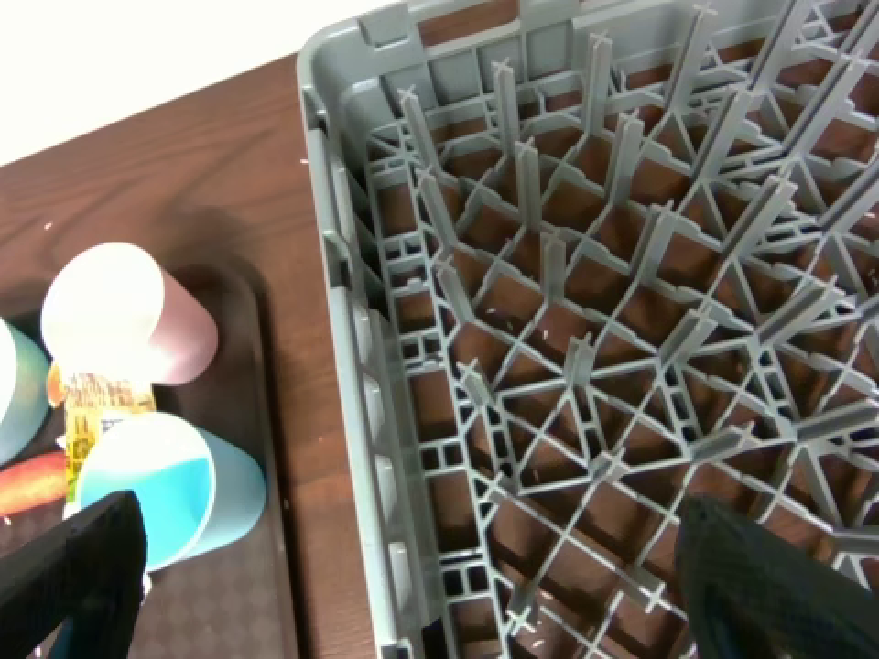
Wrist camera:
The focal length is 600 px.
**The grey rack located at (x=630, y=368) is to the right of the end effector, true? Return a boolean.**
true

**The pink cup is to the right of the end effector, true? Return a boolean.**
false

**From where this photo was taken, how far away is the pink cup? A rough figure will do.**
15 inches

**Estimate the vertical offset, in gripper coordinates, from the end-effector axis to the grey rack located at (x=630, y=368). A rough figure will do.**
down: 3 inches

